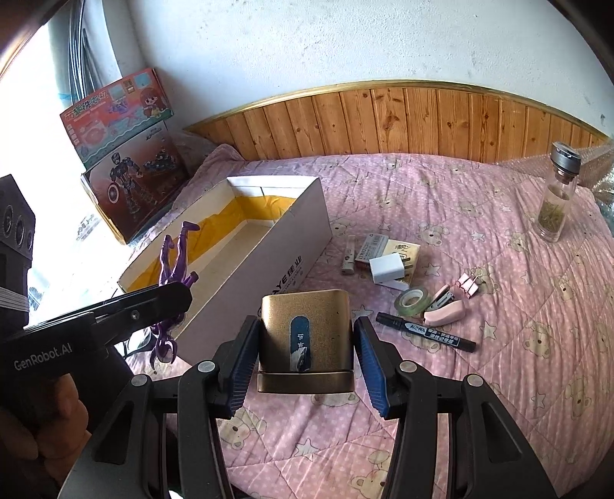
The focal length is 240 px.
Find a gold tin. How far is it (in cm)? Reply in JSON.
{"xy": [304, 331], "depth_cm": 10.8}
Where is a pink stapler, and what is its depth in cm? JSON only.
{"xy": [445, 308], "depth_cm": 24.8}
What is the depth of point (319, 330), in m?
0.107
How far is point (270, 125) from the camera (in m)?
0.716
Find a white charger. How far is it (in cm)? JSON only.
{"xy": [385, 270], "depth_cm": 29.0}
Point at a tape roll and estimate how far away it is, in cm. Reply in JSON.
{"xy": [413, 302], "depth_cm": 28.0}
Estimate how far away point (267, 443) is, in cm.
20.4
